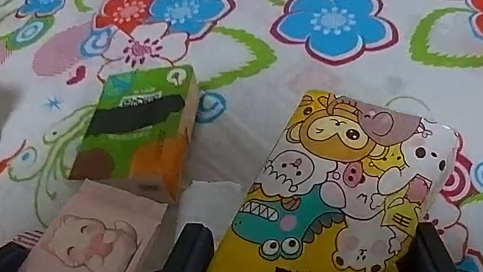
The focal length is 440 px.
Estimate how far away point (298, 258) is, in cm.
10.5
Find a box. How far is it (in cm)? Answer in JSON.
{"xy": [134, 146], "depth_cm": 19.1}
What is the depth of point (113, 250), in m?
0.139
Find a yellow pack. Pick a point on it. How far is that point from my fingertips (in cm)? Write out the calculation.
Where the fingertips would meet: at (311, 243), depth ≈ 12.9 cm
Yellow pack: at (305, 265), depth ≈ 10.4 cm
Forward = object depth - fingertip depth = 10.4 - 12.9 = -2.5 cm
Right of the fingertips ≈ -0.2 cm
Down from the fingertips ≈ -0.1 cm
Total distance = √(forward² + right² + down²) = √((-2.5)² + (-0.2)² + (-0.1)²) = 2.5 cm
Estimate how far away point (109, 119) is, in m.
0.204
